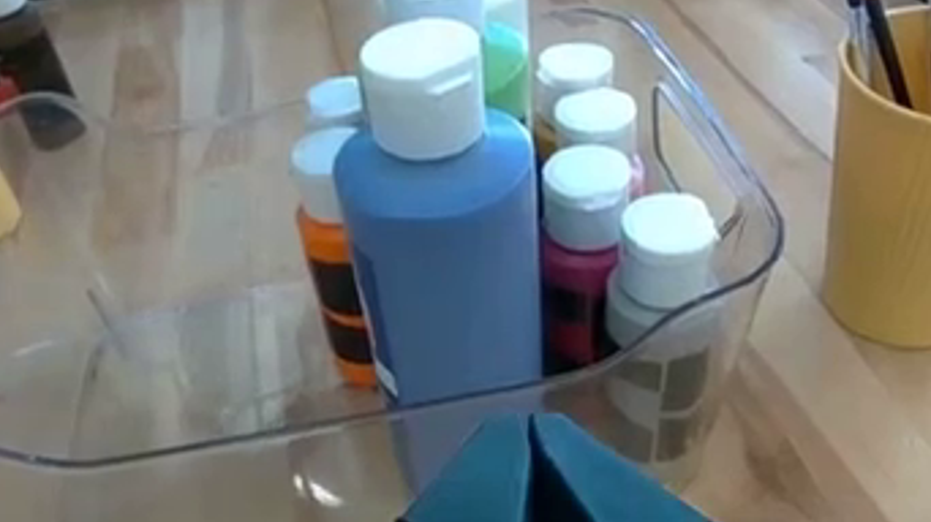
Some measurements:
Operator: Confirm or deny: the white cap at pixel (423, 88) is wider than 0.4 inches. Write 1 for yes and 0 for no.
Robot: 1
